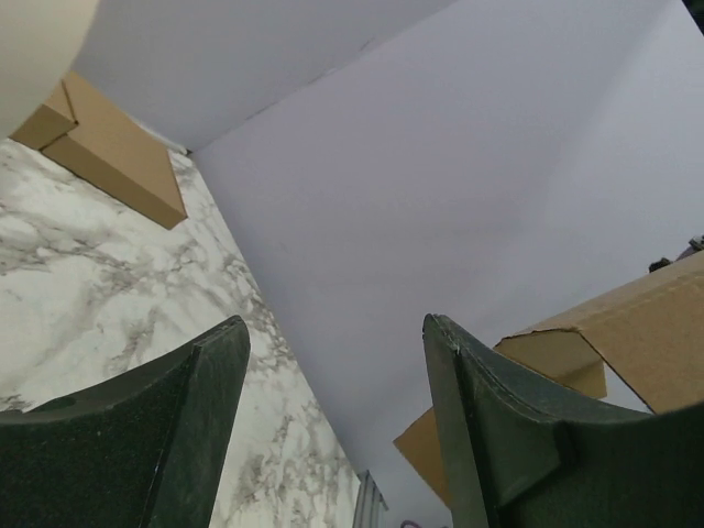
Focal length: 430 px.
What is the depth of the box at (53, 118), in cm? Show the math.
Actual size ≈ 5.6 cm
Opposite edges: (28, 146), (68, 102)
Size in the image = √((68 - 28)² + (146 - 102)²) = 59 px
Depth = focal length × actual size / size in the image = 430 × 5.6 / 59 = 40.8 cm
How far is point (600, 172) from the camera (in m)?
0.81
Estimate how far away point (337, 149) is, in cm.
86.0
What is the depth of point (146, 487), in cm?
7.6
